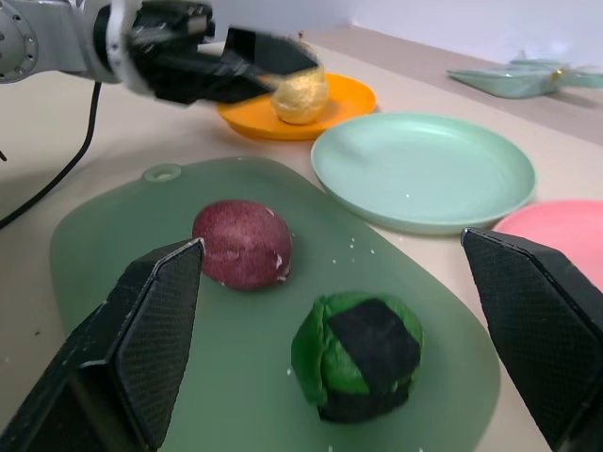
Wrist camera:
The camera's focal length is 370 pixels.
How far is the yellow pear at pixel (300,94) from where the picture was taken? About 405 millimeters.
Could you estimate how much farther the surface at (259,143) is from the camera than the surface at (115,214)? About 99 millimeters.
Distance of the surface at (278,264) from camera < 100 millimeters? No.
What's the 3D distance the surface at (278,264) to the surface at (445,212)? About 149 millimeters.
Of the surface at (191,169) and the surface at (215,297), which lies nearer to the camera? The surface at (215,297).
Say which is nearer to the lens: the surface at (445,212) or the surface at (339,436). The surface at (339,436).
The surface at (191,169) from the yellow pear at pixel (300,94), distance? About 144 millimeters.
